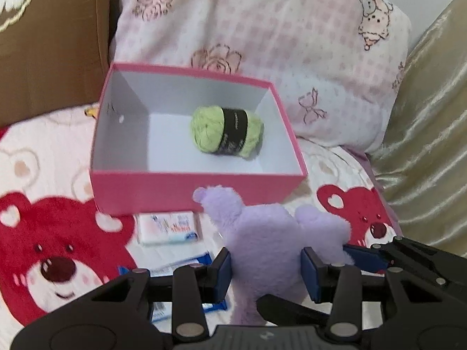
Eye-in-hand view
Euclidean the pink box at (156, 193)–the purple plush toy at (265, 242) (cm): 20.8
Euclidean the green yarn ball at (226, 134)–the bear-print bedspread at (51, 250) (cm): 31.7
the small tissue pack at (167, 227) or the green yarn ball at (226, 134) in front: small tissue pack
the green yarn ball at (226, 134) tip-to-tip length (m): 0.124
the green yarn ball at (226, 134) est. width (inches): 3.2
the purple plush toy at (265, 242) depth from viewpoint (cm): 14.3
